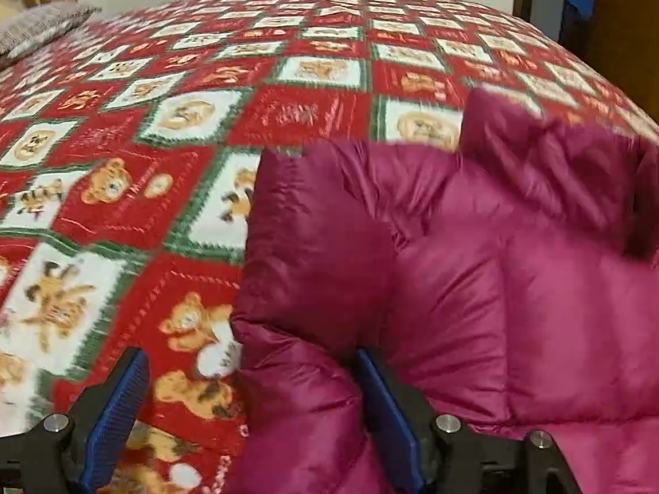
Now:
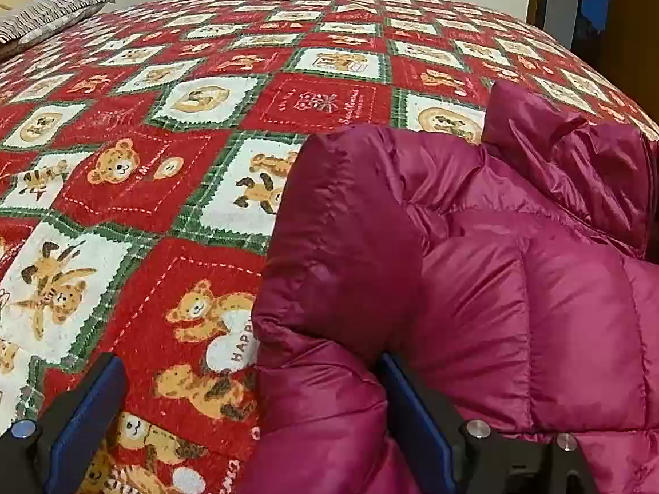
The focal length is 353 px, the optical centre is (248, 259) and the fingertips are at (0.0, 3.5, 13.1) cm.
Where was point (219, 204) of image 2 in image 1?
[206, 220]
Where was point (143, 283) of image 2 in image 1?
[138, 298]
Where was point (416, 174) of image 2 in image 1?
[389, 182]
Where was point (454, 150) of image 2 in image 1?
[428, 158]
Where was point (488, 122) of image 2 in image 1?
[464, 127]
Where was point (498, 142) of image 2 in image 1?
[474, 147]
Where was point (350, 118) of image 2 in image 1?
[331, 129]
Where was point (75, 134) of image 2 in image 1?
[68, 153]
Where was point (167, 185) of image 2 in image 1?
[158, 203]
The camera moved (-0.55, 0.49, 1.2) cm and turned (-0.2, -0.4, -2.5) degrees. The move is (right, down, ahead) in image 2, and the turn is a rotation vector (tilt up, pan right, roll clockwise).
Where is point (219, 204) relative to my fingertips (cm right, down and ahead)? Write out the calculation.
Same point in image 1: (206, 220)
Lens distortion: small
With the camera's turn undone = (206, 220) rotated by (0.2, 0.4, 2.5) degrees = (210, 217)
Parallax in y = 217 - 204 = 13 px
Pixels from centre = 217 - 259 = -42 px
Depth = (focal length * move down - pixels from centre * move ahead) / parallax = (353 * 0.49 - (-42) * 1.2) / 13 = (172.97 - (-50.4)) / 13 = 223.37 / 13 = 17.2 cm
Right of the camera = (x - centre x) * depth / focal length = (219 - 248) * 17.2 / 353 = -1.4 cm
Down from the camera = (y - centre y) * depth / focal length = (204 - 259) * 17.2 / 353 = -2.7 cm
From the fingertips = (right, down, depth) - fingertips = (-1.4, -2.7, 17.2) - (0.0, 3.5, 13.1) = (-1.4, -6.2, 4.1) cm
Would the fingertips close on that exact spot? no
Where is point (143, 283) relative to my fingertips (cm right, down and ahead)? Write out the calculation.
Same point in image 1: (138, 298)
Lens distortion: small
With the camera's turn undone = (138, 298) rotated by (0.2, 0.4, 2.5) degrees = (139, 292)
Parallax in y = 292 - 283 = 9 px, too small to triangulate
Depth by eye ≈ 14.4 cm
Right of the camera = (x - centre x) * depth / focal length = (143 - 248) * 14.4 / 353 = -4.3 cm
Down from the camera = (y - centre y) * depth / focal length = (283 - 259) * 14.4 / 353 = 1.0 cm
From the fingertips = (right, down, depth) - fingertips = (-4.3, 1.0, 14.4) - (0.0, 3.5, 13.1) = (-4.3, -2.5, 1.3) cm
Would the fingertips close on that exact spot? no
